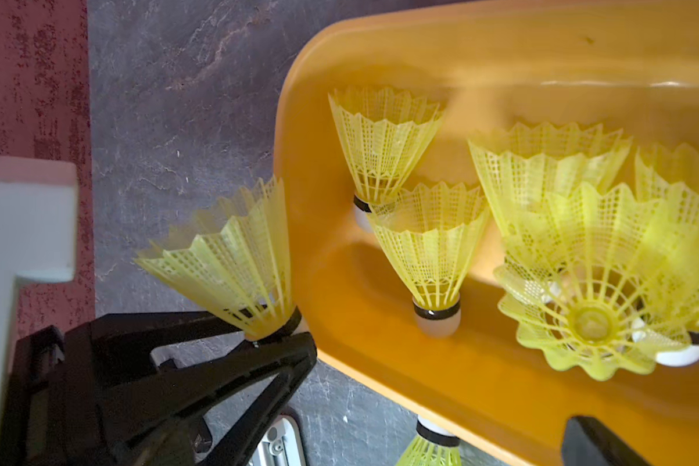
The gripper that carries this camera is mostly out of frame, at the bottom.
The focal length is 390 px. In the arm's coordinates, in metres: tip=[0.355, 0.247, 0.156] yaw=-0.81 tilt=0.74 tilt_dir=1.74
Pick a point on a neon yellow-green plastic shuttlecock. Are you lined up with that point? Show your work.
Neon yellow-green plastic shuttlecock: at (230, 266)
Where the gripper would land, going straight down: (539, 309)
Offset right in the image: about -0.090 m
Offset up in the image: about 0.027 m
Image right, in the arm's axes = (cos(yaw), sin(yaw)) = (cos(-0.81), sin(-0.81)) = (0.689, -0.724)
Image up, in the arm's axes = (-sin(yaw), cos(yaw)) = (0.724, 0.689)
Move = offset right * image right + offset up * image up = -0.090 * (0.689, -0.724) + 0.027 * (0.724, 0.689) = (-0.042, 0.084) m
Target = tip + move = (0.355, 0.247) + (-0.042, 0.084) = (0.313, 0.331) m
Distance to move = sqrt((-0.042)^2 + 0.084^2) = 0.094 m
Lined up (within 0.02 m)? 0.094 >= 0.02, so no
